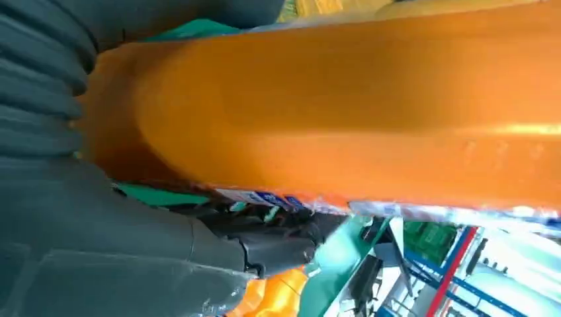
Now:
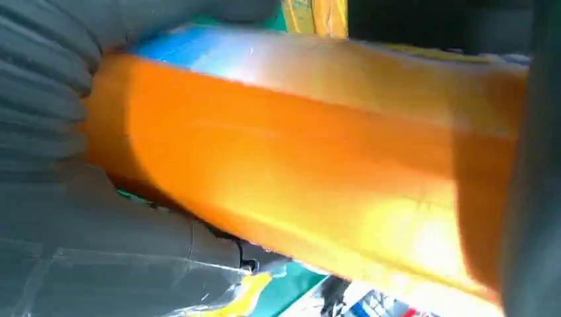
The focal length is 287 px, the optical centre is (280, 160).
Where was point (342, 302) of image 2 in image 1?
[373, 297]
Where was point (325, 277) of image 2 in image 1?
[351, 275]
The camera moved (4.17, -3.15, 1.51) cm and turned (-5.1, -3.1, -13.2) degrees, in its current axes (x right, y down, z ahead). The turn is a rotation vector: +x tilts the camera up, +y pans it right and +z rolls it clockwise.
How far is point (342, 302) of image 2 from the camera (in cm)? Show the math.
Same point in image 1: (373, 297)
Lens distortion: small
Corrected for the turn = (373, 297) rotated by (5.1, 3.1, 13.2) degrees = (356, 288)
Disparity in x = 356 − 342 = 14 px
Pixels from centre = 356 − 280 = 76 px
Depth = (focal length × move right − pixels from centre × move ahead) ÷ disparity = (287 × 4.17 − 76 × 1.51) ÷ 14 = (1196.79 − 114.76) ÷ 14 = 1082.03 ÷ 14 = 77.3 cm
